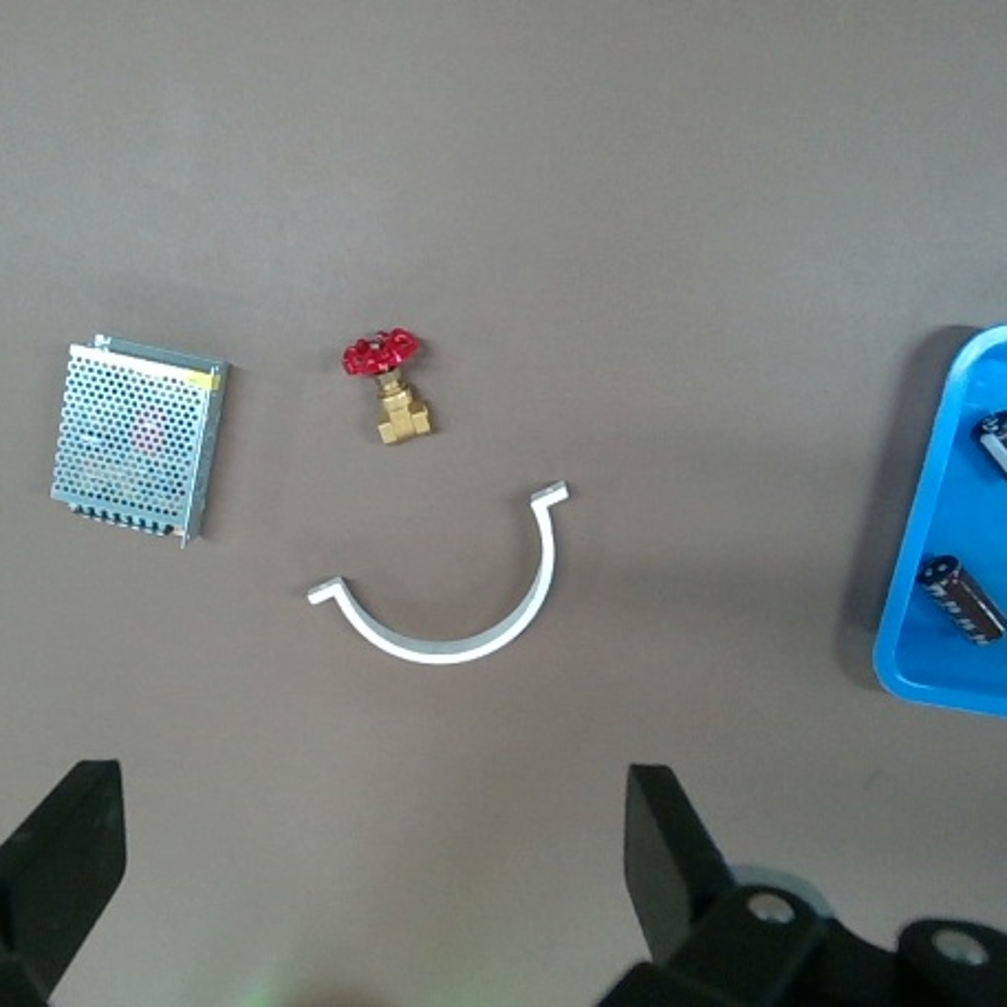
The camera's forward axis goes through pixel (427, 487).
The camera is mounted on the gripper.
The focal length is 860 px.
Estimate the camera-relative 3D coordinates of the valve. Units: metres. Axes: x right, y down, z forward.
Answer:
(-0.031, -0.086, 0.558)
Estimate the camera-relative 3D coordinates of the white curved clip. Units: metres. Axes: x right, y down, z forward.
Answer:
(0.004, 0.120, 0.618)
